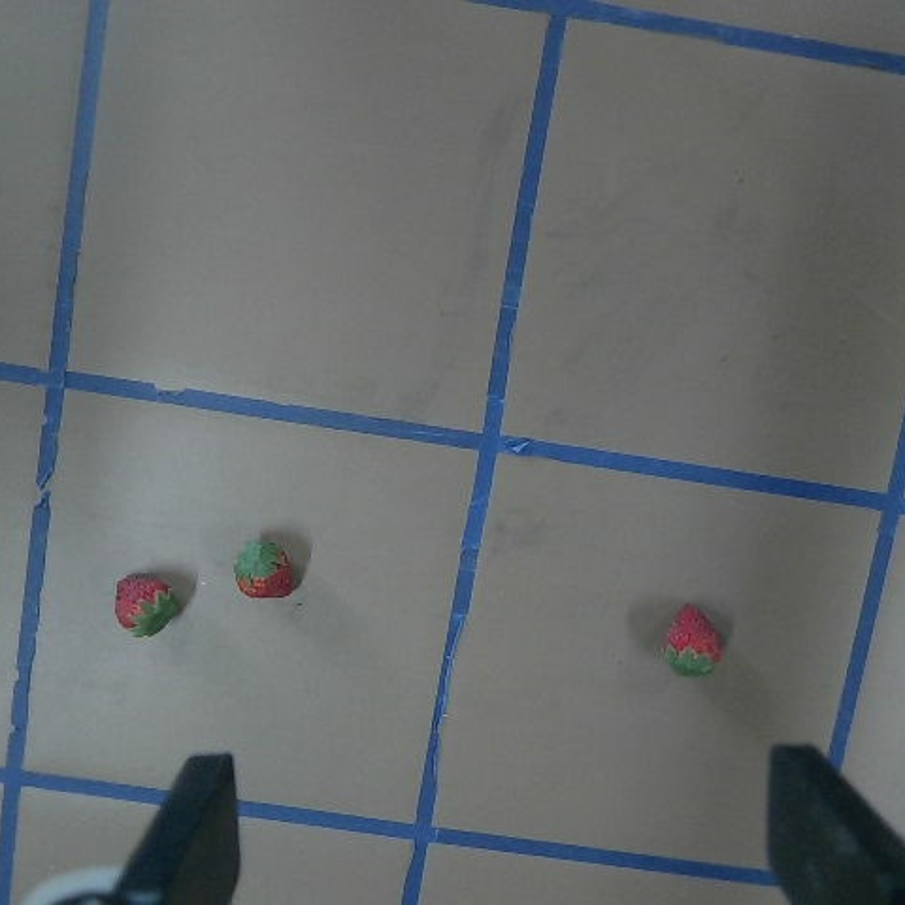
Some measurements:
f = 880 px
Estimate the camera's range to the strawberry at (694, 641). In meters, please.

0.485 meters

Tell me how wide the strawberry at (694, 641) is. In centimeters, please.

3.0 centimeters

